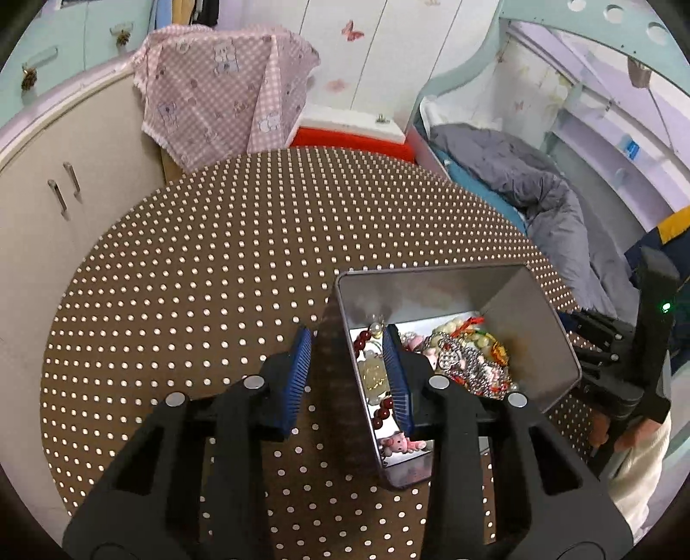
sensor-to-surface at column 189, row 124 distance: 69 cm
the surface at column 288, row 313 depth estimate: 17 cm
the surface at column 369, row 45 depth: 107 cm
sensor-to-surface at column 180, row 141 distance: 73 cm
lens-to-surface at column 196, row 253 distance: 18 cm
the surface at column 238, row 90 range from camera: 64 cm
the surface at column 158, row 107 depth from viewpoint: 61 cm
